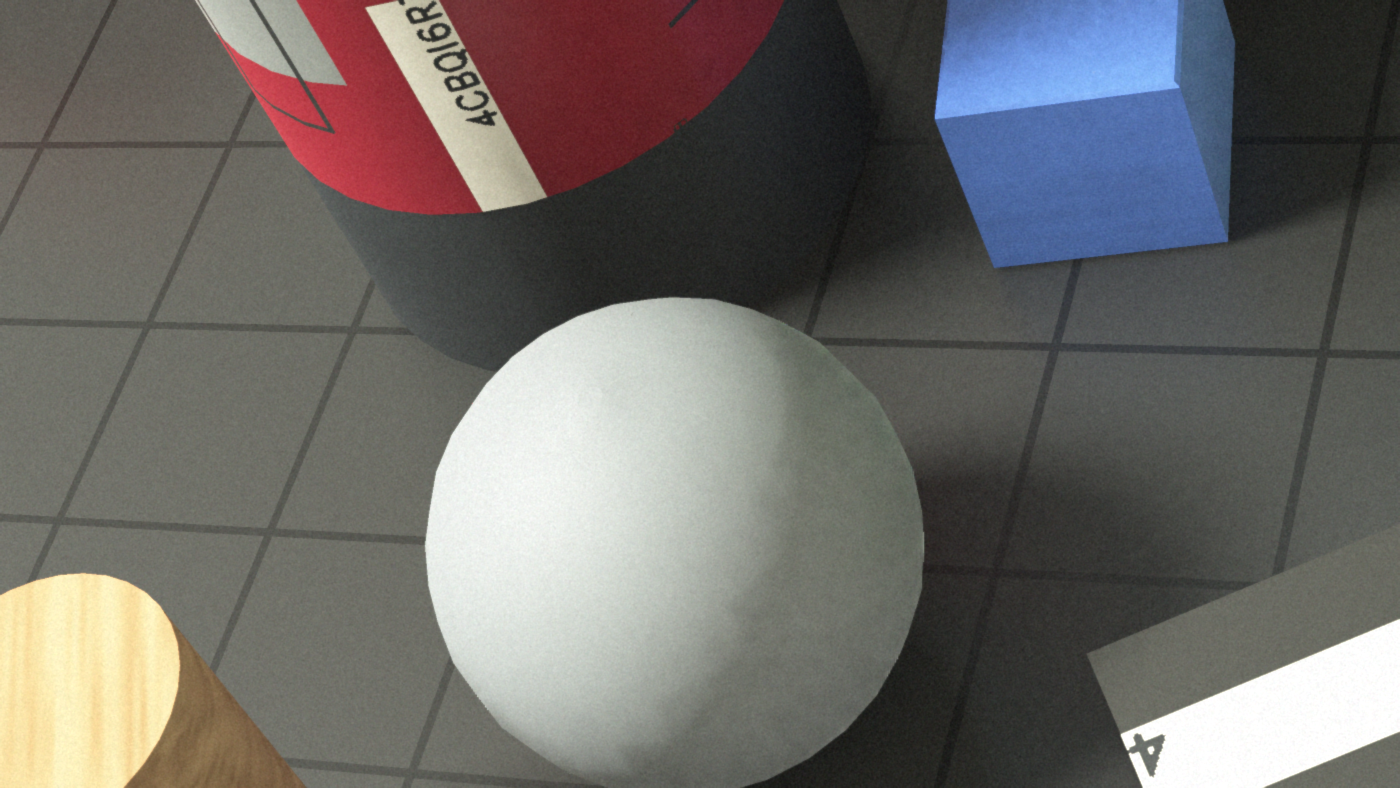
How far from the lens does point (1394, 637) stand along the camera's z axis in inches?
15.89

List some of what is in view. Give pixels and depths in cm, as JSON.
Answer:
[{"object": "ball", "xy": [675, 546], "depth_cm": 39.6}]

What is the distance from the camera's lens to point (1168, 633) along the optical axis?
1.361 feet

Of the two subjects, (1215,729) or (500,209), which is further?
(500,209)

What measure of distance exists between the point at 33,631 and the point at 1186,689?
0.147 m

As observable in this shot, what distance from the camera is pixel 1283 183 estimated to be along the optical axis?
0.478 m

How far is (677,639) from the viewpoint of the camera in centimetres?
39.8

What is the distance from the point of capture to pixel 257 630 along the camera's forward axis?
490mm

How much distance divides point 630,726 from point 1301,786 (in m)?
0.084

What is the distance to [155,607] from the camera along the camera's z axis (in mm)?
403

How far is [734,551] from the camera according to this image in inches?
15.63

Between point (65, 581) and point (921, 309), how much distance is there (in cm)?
14.2

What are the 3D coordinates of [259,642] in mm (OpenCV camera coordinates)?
(-67, 38, 488)

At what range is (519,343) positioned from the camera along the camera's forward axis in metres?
0.497

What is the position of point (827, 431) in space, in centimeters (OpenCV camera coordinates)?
(1.6, 0.5, 40.7)

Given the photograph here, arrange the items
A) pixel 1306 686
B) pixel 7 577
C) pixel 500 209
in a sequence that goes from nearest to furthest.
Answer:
pixel 1306 686, pixel 500 209, pixel 7 577

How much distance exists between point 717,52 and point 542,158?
0.030m

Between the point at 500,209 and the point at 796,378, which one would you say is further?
the point at 500,209
